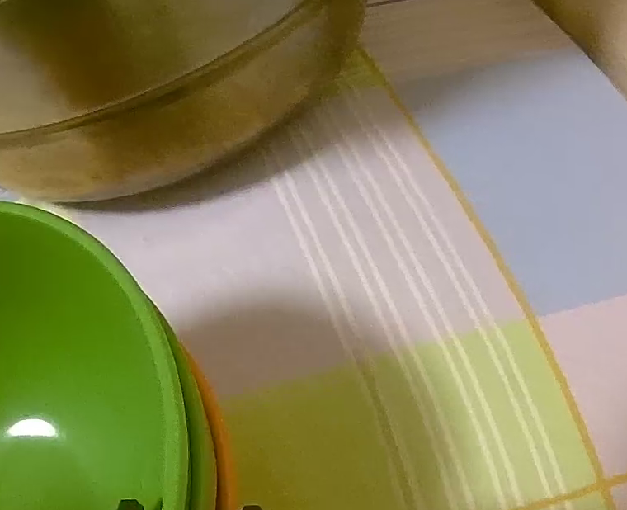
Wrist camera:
Which of the point at (x=419, y=493) and the point at (x=298, y=366) is at the front, depth-wise? the point at (x=419, y=493)
Depth to the point at (x=306, y=413), please. ~9.2 in
Are the camera and the point at (x=53, y=266) separated by more than 3 in? yes
What distance is the point at (x=524, y=181) from the camera at? ~11.0 in
